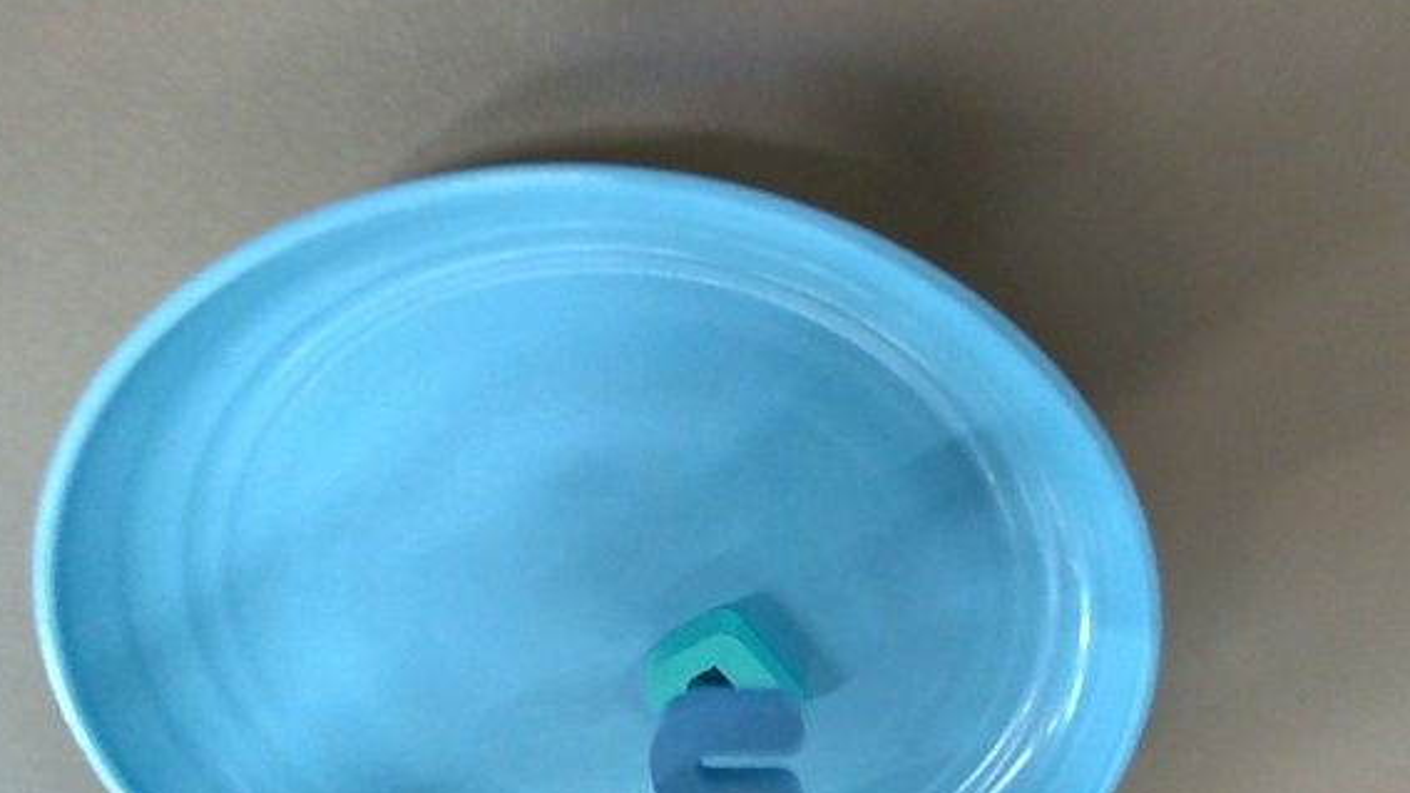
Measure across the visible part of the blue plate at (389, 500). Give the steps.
Physical size ≈ 18.4 cm
Edges: (38, 596), (1145, 524)
Size in the image = sqrt((1145 - 38)^2 + (596 - 524)^2) = 1109 px
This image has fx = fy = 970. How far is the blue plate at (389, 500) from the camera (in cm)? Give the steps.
Depth = focal length * physical size / size in the image = 970 * 18.4 / 1109 = 16.1 cm
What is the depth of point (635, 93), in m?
0.146
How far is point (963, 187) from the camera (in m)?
0.156
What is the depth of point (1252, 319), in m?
0.168
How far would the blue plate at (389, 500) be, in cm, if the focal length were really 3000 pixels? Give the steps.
Depth = focal length * physical size / size in the image = 3000 * 18.4 / 1109 = 49.8 cm
